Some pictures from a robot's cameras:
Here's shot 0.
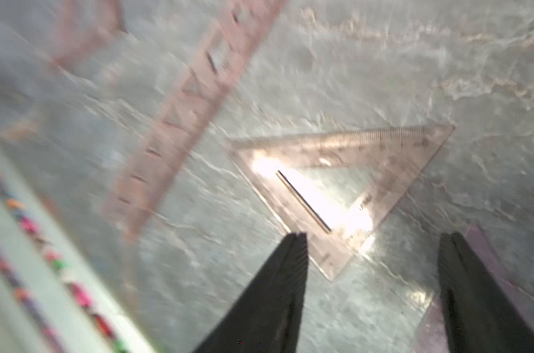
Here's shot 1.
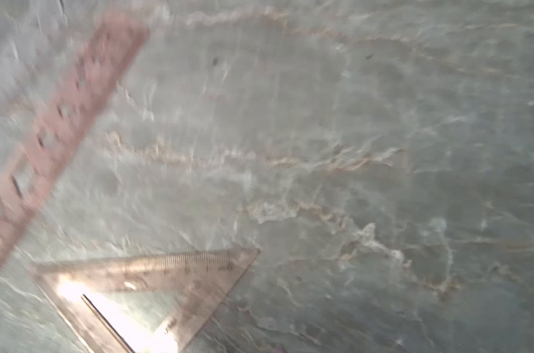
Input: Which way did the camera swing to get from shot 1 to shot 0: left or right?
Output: Left.
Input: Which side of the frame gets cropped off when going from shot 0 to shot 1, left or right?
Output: Left.
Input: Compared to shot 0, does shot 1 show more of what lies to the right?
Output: Yes.
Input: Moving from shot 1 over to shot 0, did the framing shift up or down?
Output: Down.
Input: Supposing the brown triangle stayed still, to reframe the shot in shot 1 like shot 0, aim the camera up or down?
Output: Down.
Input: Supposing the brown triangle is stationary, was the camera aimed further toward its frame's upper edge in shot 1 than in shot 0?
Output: Yes.
